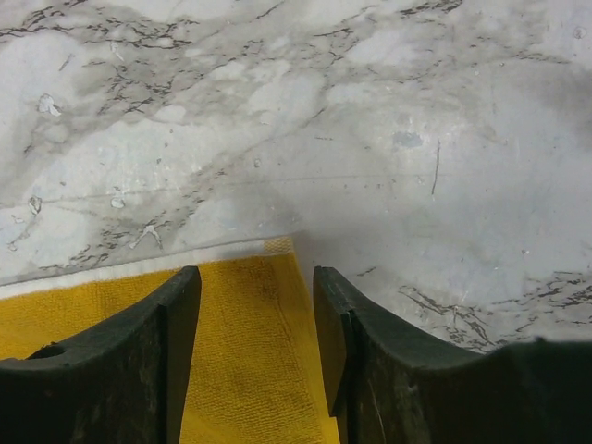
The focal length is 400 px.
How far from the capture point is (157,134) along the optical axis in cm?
16.8

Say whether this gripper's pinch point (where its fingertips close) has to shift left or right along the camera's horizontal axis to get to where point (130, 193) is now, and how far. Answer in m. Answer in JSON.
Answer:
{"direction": "left", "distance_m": 0.059}

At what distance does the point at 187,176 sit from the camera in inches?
6.69

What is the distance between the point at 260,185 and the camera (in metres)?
0.167

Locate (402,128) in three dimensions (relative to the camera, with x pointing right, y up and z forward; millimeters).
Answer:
(41, 37, 159)

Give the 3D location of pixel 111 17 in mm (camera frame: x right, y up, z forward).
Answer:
(-77, 86, 163)

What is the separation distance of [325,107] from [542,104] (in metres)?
0.080

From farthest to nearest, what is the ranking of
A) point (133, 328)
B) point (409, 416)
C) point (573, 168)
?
1. point (573, 168)
2. point (133, 328)
3. point (409, 416)

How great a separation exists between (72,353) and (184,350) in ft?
0.166

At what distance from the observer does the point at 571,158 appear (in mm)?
154

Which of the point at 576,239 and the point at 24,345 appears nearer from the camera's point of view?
the point at 576,239

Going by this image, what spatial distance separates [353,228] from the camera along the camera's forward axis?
0.166m

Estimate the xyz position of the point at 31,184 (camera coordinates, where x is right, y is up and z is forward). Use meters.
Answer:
(-0.122, 0.017, 0.178)

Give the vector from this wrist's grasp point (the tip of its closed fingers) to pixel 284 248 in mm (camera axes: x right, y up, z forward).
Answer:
(9, 8, 22)

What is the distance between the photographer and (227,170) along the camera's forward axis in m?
0.168

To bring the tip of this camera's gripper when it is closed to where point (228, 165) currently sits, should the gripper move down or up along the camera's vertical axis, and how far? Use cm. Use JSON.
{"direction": "up", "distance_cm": 4.3}

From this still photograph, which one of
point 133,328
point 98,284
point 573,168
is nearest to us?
point 133,328

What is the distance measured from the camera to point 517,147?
15.6 centimetres

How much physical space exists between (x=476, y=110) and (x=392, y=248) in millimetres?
62

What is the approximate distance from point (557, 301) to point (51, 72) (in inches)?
9.12

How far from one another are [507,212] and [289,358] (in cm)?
10.8

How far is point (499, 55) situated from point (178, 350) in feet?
0.496

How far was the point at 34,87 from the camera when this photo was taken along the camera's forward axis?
17.1 centimetres

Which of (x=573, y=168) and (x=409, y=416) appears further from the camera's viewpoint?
(x=573, y=168)

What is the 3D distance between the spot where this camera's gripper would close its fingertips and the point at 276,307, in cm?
3.2

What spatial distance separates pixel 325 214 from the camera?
0.547 feet

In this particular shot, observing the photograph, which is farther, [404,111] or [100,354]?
[404,111]
